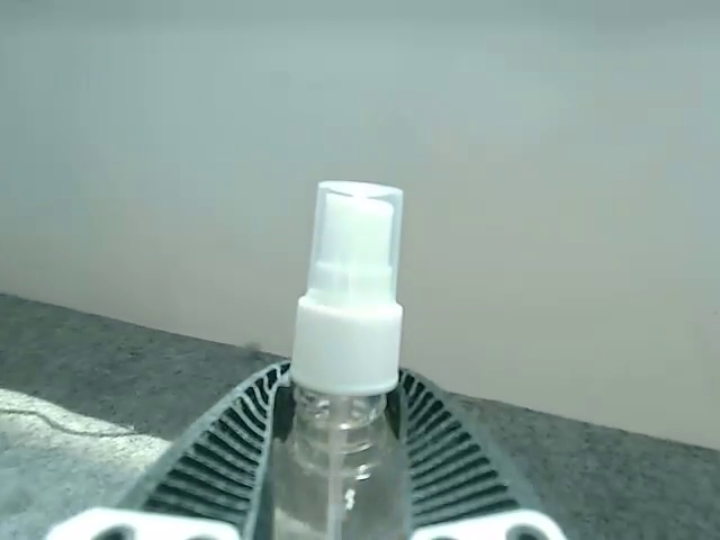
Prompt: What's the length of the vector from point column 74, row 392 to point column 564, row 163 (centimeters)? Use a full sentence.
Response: The Euclidean distance from point column 74, row 392 to point column 564, row 163 measures 29.7cm.

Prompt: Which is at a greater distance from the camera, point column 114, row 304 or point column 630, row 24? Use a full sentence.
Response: Comparing point column 630, row 24 and point column 114, row 304, the more distant object is point column 114, row 304.

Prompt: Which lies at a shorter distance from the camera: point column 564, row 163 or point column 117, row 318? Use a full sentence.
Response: From the camera's viewpoint, the closer of point column 564, row 163 and point column 117, row 318 is point column 564, row 163.

